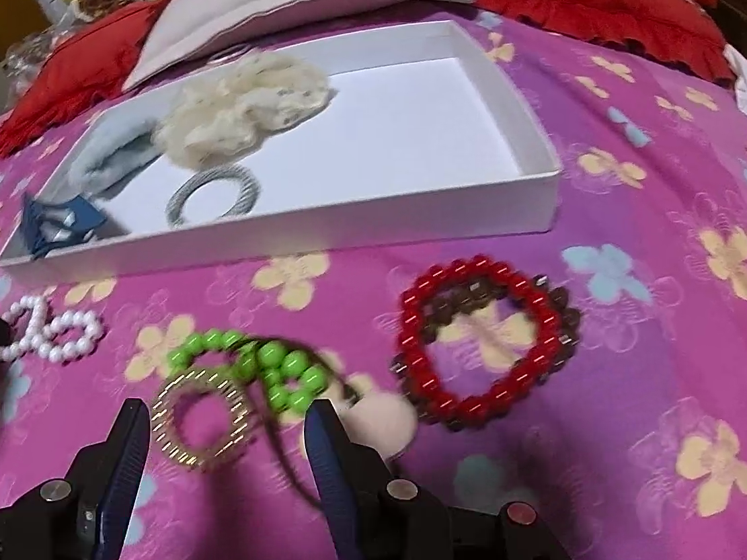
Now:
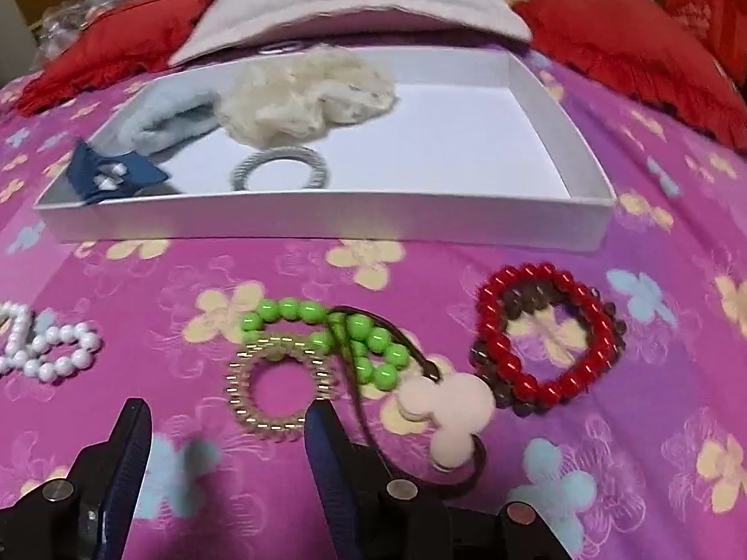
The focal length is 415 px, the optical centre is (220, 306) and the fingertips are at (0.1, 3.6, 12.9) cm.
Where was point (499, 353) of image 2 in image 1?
[421, 368]
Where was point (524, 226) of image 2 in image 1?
[461, 215]
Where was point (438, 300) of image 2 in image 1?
[364, 312]
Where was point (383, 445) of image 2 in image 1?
[300, 472]
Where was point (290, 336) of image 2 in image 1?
[208, 370]
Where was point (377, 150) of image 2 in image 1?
[310, 154]
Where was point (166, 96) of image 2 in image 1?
[106, 133]
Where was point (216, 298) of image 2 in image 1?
[153, 335]
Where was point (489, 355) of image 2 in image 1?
[411, 370]
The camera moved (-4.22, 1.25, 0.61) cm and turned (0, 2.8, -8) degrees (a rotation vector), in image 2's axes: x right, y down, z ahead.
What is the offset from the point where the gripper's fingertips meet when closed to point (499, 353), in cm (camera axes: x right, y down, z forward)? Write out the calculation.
Same point in image 1: (421, 368)
Lens distortion: too large to triangulate
Depth by eye ≈ 11.8 cm
Right of the camera ≈ 9.6 cm
Down from the camera ≈ 1.6 cm
Offset = (right, down, depth) - fingertips = (9.6, 1.6, 11.8) - (0.1, 3.6, 12.9) = (9.5, -2.0, -1.1) cm
Would the fingertips close on that exact spot? no
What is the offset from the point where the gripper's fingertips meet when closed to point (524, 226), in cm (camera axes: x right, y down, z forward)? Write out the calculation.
Same point in image 1: (461, 215)
Lens distortion: too large to triangulate
Depth by eye ≈ 14.7 cm
Right of the camera ≈ 13.6 cm
Down from the camera ≈ -3.6 cm
Offset = (right, down, depth) - fingertips = (13.6, -3.6, 14.7) - (0.1, 3.6, 12.9) = (13.5, -7.2, 1.8) cm
Would the fingertips close on that exact spot? no
